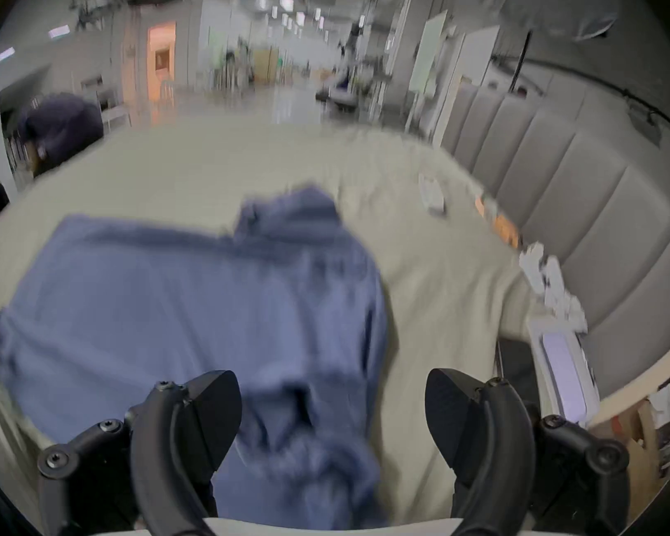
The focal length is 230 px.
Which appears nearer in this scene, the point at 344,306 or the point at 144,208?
the point at 344,306

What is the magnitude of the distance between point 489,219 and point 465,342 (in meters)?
0.413

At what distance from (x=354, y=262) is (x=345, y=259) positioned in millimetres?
14

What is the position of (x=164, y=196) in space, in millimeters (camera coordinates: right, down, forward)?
(-345, -146, 377)

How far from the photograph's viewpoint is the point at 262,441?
0.158 meters

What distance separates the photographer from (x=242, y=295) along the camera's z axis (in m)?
0.266

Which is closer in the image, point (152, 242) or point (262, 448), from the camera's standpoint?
point (262, 448)

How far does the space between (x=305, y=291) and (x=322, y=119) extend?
121.38 inches

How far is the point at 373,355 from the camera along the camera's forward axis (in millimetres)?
232

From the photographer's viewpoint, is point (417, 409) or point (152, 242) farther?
point (152, 242)

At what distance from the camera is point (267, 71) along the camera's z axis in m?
4.903

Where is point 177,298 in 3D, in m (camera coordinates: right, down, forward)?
(-0.192, 0.037, 0.243)

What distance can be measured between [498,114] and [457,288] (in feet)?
2.168

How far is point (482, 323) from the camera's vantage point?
301 millimetres

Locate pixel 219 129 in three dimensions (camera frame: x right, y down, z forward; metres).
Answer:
(-0.418, -0.499, 0.682)

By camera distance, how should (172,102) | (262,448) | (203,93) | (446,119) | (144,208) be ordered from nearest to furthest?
(262,448)
(144,208)
(446,119)
(172,102)
(203,93)

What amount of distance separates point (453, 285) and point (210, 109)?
4.435m

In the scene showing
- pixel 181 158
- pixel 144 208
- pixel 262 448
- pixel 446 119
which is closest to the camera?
pixel 262 448

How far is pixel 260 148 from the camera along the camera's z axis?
0.583 meters

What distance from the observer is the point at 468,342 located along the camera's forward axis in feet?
0.910

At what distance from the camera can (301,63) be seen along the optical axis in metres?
4.754

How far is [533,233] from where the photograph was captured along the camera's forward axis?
46.1 cm

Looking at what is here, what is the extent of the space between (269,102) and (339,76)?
4.632 feet
